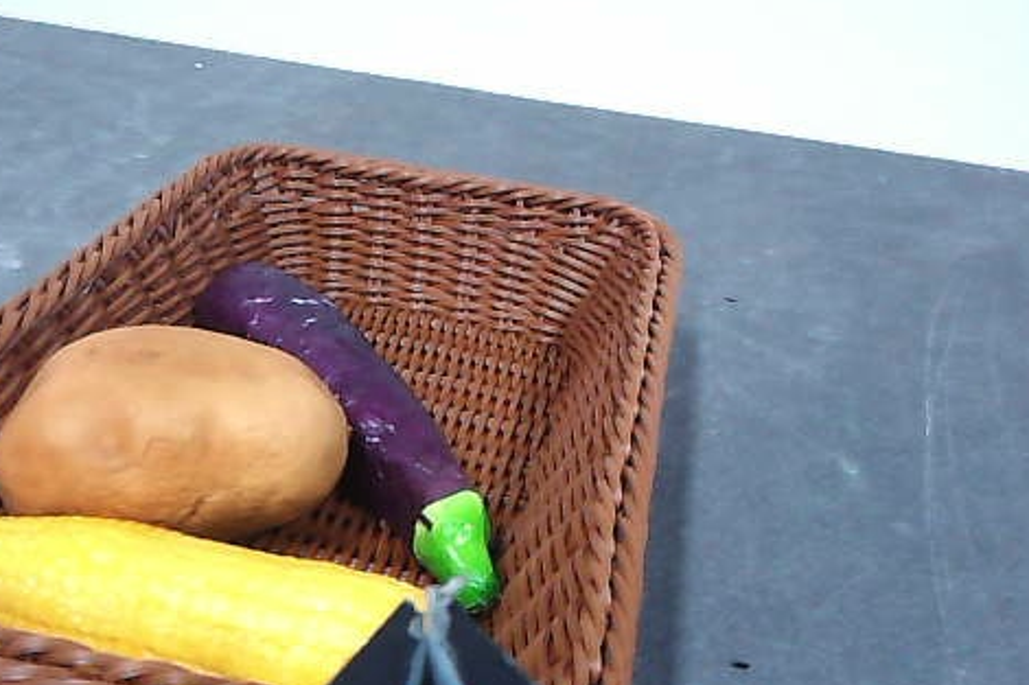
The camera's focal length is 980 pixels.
1. Which of the two, the eggplant at pixel (406,478) or the yellow corn cob at pixel (119,587), is further from the camera?
eggplant
2. What's the physical length of the brown potato at pixel (206,434) in mm?
86
3. Now find how far the yellow corn cob at pixel (119,587) is from the brown potato at pixel (206,434). [mm]
46
4. depth from camera for the brown wicker basket at pixel (517,303)
[mm]
401
